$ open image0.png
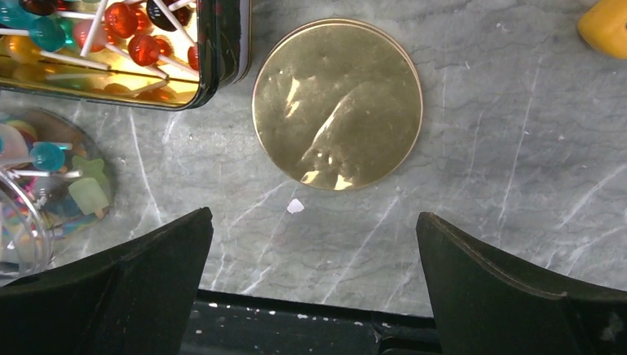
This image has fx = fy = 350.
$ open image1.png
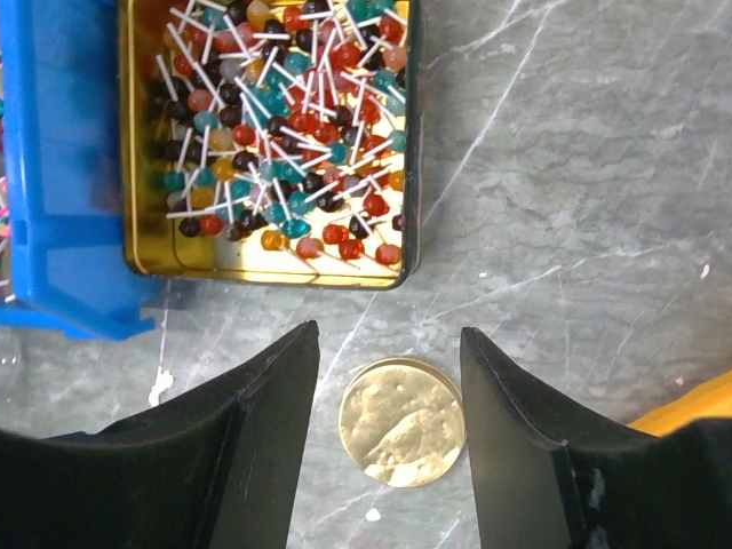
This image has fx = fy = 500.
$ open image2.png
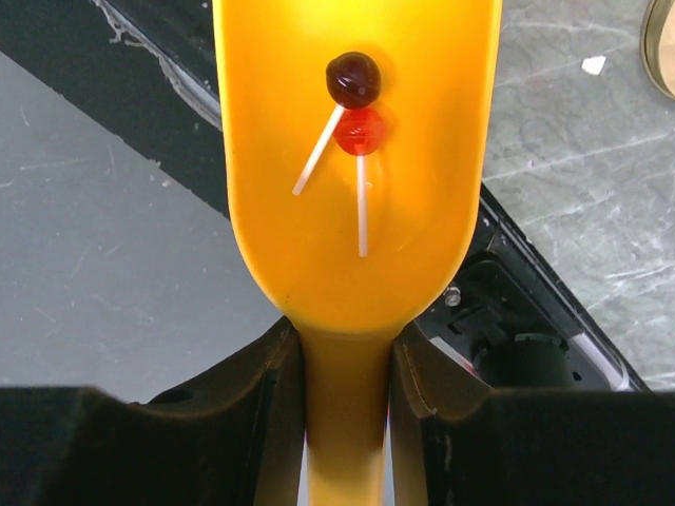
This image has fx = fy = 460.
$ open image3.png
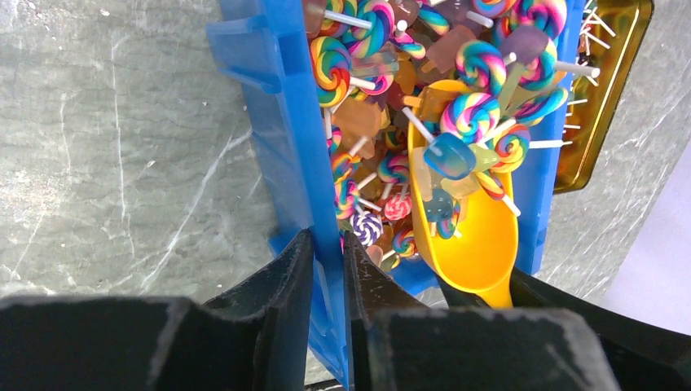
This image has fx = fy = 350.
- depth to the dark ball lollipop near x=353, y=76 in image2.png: 4 inches
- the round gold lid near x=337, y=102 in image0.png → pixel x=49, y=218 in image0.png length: 7 inches
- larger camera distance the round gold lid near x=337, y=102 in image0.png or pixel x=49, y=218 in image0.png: pixel x=49, y=218 in image0.png
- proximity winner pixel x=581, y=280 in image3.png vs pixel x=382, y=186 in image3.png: pixel x=382, y=186 in image3.png
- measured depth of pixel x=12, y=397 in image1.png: 16 inches
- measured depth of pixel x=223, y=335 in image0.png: 10 inches
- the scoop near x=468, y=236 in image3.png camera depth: 9 inches
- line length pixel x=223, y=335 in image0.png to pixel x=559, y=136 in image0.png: 10 inches
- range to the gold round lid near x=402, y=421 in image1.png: 13 inches
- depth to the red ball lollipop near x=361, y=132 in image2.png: 4 inches
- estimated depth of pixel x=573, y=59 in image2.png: 8 inches
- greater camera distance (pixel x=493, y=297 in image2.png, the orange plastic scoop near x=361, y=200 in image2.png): pixel x=493, y=297 in image2.png
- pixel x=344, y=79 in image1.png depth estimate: 12 inches
